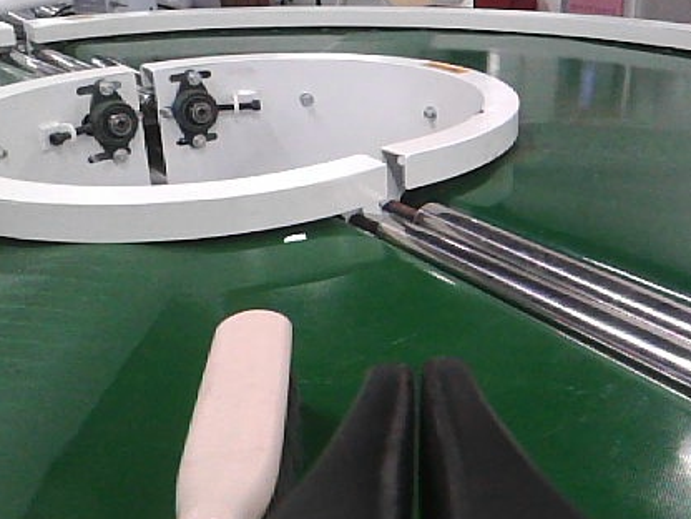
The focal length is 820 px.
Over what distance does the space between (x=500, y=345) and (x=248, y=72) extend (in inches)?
30.33

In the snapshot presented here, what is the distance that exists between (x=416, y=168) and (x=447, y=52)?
29.28 inches

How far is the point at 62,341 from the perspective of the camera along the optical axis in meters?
0.517

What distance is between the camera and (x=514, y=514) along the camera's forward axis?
7.9cm

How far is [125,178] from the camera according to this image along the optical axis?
1105 millimetres

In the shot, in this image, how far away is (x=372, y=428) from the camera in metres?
0.097

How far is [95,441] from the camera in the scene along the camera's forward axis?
0.423m

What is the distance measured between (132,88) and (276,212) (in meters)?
0.523

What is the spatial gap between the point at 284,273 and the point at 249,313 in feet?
0.579

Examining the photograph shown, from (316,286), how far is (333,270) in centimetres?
2.8

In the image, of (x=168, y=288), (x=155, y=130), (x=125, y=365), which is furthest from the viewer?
(x=155, y=130)

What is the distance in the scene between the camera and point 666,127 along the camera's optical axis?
0.905m

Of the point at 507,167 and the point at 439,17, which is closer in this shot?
the point at 507,167

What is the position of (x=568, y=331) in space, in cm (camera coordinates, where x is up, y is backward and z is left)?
(-4.4, -49.5, -13.6)

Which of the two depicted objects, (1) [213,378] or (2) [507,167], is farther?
(2) [507,167]

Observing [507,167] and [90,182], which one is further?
[90,182]

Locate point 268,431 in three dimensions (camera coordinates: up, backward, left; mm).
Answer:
(-66, -324, 29)

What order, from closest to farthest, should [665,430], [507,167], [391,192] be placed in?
1. [665,430]
2. [391,192]
3. [507,167]

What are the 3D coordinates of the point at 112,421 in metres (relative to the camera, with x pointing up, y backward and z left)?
(-0.082, -0.437, 0.118)

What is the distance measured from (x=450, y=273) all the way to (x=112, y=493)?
0.279 meters

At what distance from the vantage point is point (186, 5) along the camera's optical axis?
2.197 meters

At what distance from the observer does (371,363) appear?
1.558 feet

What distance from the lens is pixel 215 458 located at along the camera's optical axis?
30.9cm
